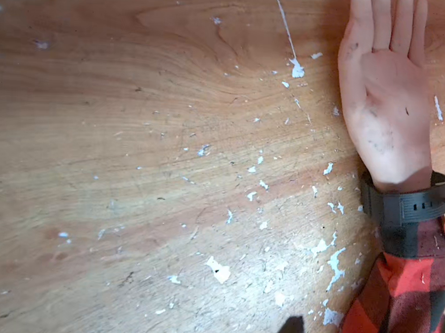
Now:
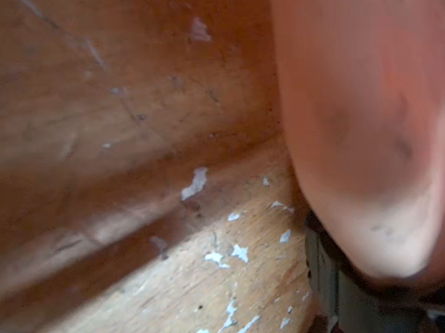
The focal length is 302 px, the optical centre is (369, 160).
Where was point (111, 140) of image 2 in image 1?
[308, 145]
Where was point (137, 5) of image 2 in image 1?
[321, 103]
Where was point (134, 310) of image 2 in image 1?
[304, 215]
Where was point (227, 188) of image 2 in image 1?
[339, 173]
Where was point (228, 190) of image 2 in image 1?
[339, 174]
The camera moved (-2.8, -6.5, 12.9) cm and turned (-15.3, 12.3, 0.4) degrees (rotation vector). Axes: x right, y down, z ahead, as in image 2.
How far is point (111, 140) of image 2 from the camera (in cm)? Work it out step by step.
In image 1: (308, 145)
Lens distortion: small
With the camera's turn undone = (308, 145) rotated by (15.3, -12.3, -0.4) degrees = (230, 57)
Parallax in x = 230 − 111 = 119 px
Pixels from centre = 230 − 369 = -139 px
Depth = (focal length × move right − pixels from centre × move ahead) / parallax = (302 × (-2.8) − (-139) × 12.9) / 119 = (-845.6 − (-1793.1)) / 119 = 947.5 / 119 = 8.0 cm
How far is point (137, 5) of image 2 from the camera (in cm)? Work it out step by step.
In image 1: (321, 103)
Lens distortion: small, but non-square pixels can throw off triangulation
Depth ≈ 7.6 cm
